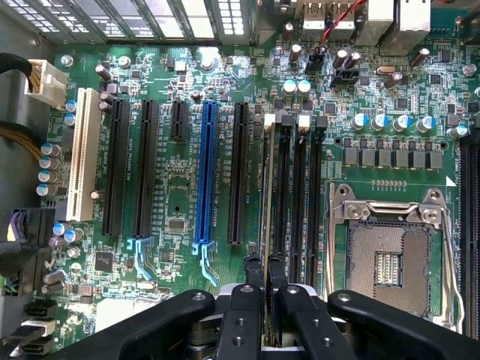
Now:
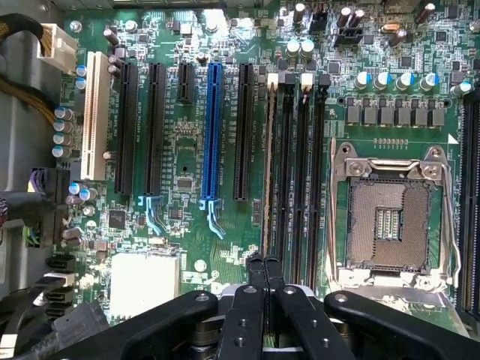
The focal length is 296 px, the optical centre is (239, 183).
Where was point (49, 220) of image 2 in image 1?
[29, 265]
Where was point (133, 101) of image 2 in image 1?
[124, 138]
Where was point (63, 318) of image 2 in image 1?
out of view
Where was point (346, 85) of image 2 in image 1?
[342, 125]
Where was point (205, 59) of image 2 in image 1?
[200, 97]
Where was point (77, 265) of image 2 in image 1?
[59, 311]
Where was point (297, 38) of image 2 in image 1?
[293, 78]
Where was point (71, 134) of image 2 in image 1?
[58, 171]
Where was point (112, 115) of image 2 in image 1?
[101, 151]
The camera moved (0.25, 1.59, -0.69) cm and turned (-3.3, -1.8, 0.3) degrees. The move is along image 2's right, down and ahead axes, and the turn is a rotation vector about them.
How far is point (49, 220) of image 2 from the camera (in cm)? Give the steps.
Same point in image 1: (29, 265)
Lens distortion: small
Corrected for the turn = (29, 265) rotated by (3.3, 1.8, -0.3) degrees = (46, 246)
Shift in y = 246 - 220 = 26 px
Pixels from centre = 246 - 183 = 63 px
Depth = (focal length · move down - pixels from centre · move ahead) / shift = (296 · 1.59 - 63 · (-0.69)) / 26 = (470.64 - (-43.47)) / 26 = 514.11 / 26 = 19.8 cm
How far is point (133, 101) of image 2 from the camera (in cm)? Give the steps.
Same point in image 1: (124, 138)
Lens distortion: small
Corrected for the turn = (124, 138) rotated by (3.3, 1.8, -0.3) degrees = (133, 122)
Shift in y = 122 - 101 = 21 px
Pixels from centre = 122 - 183 = -61 px
Depth = (focal length · move down - pixels from centre · move ahead) / shift = (296 · 1.59 - (-61) · (-0.69)) / 21 = (470.64 - 42.09) / 21 = 428.55 / 21 = 20.4 cm
